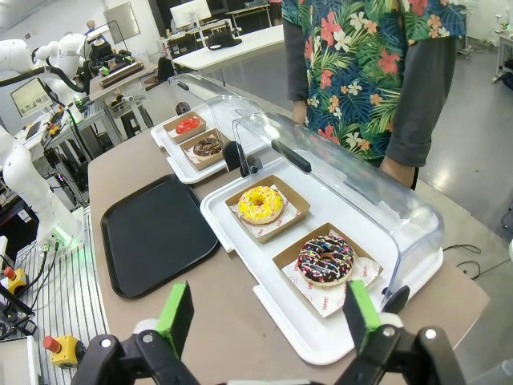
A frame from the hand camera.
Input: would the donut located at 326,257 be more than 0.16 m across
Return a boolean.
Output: False
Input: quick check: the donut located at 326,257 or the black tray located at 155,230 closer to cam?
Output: donut
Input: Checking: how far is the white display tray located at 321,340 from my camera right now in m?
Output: 0.376
